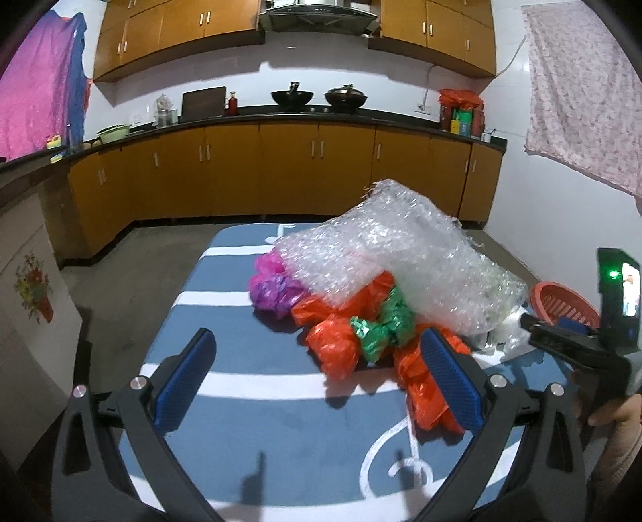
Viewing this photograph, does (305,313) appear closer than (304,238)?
Yes

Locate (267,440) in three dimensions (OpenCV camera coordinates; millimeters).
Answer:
(-44, 148, 163)

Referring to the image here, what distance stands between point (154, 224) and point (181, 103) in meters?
1.100

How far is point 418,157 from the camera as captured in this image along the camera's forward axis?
1.532 metres

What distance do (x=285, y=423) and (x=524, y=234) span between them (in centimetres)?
202.1

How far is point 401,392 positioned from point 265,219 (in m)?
1.668

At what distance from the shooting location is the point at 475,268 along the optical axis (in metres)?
0.185

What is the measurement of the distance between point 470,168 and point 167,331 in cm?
206.7

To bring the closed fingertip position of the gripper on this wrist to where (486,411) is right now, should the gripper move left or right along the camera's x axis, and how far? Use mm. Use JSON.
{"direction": "right", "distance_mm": 53}

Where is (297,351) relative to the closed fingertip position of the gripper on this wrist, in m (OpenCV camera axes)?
(-0.024, 0.060, 0.118)

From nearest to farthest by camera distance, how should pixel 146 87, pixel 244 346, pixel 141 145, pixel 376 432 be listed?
1. pixel 376 432
2. pixel 244 346
3. pixel 141 145
4. pixel 146 87

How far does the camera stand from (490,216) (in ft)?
5.852

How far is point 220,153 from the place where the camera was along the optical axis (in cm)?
142.4

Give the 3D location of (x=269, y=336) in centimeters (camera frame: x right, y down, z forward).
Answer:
(-5.7, 8.3, 26.4)

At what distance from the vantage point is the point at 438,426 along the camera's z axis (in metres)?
0.171

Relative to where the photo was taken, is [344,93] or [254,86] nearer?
[344,93]

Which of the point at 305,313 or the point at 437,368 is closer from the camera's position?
the point at 437,368

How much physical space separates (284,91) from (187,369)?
1.774 meters

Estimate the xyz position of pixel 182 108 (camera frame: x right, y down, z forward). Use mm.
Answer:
(-1185, -1321, 1566)

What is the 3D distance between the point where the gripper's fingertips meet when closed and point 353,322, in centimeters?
8.0

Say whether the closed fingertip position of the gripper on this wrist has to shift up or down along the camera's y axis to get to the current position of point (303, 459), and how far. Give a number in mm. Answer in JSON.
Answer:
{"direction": "down", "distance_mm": 123}

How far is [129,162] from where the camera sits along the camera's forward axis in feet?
4.369

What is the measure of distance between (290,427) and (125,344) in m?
0.999

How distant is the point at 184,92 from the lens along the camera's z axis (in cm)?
153.2

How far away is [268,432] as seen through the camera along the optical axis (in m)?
0.169

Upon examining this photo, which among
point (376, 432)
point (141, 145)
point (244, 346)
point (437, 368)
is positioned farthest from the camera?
point (141, 145)

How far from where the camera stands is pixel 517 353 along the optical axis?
221 mm
